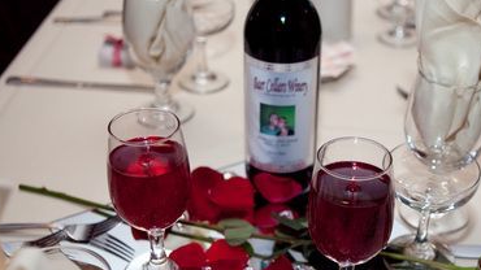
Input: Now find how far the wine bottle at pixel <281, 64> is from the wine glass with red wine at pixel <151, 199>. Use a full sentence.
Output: Measured point to point, the wine glass with red wine at pixel <151, 199> and the wine bottle at pixel <281, 64> are 7.0 inches apart.
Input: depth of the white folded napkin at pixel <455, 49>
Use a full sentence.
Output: In this image, the depth of the white folded napkin at pixel <455, 49> is roughly 42.1 inches.
